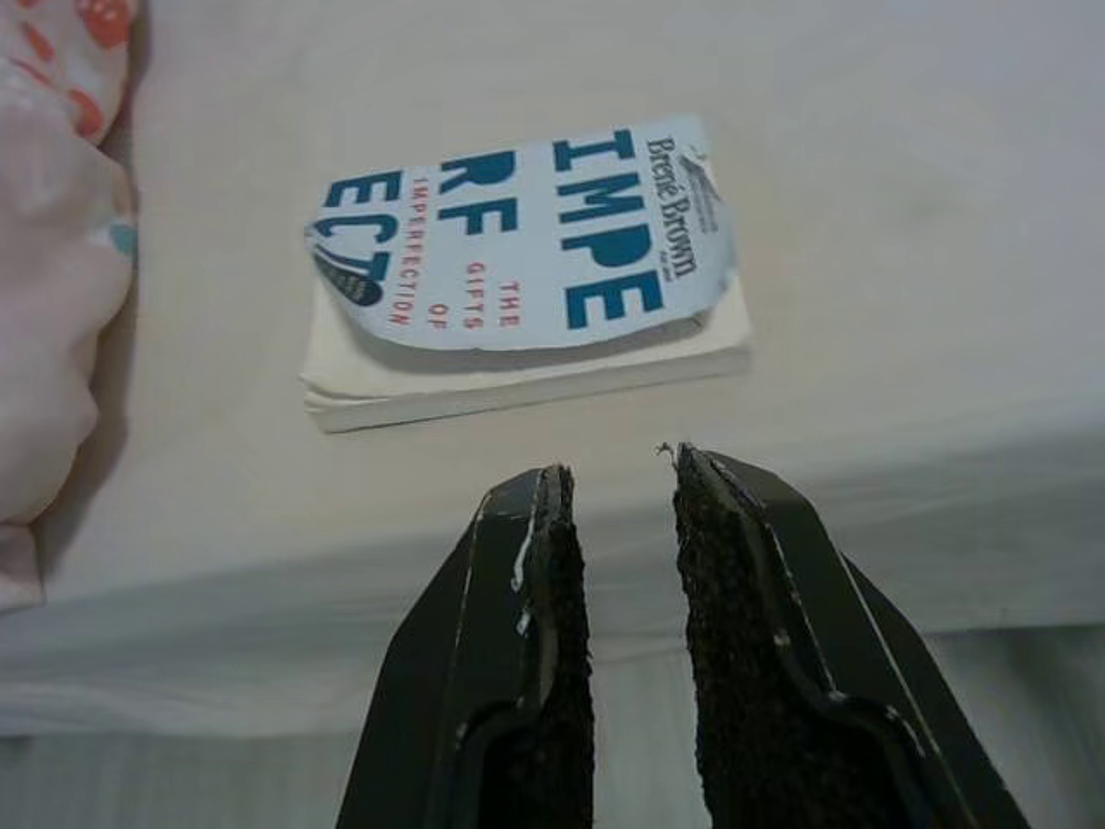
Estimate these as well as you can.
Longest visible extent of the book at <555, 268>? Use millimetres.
197 mm
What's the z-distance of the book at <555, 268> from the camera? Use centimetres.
30.8 cm
